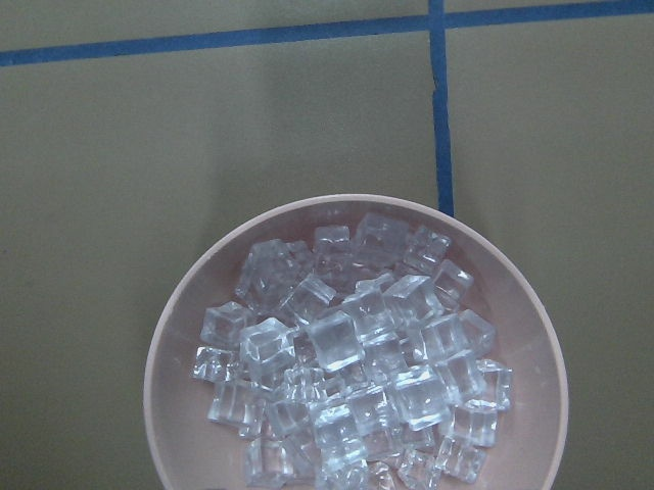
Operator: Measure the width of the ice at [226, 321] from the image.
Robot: 2 centimetres
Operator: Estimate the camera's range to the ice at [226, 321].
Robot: 27 centimetres
